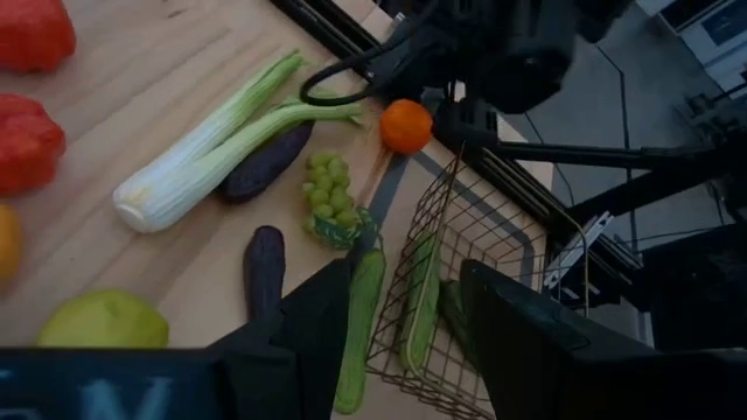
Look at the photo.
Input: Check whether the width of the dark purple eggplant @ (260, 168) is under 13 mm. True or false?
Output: false
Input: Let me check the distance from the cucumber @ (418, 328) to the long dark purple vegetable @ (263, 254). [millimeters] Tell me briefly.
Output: Straight line: 181 mm.
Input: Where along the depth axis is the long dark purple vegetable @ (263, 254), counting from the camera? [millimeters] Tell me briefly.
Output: Around 354 mm.
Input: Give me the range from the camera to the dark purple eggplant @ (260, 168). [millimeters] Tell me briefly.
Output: Depth: 391 mm.
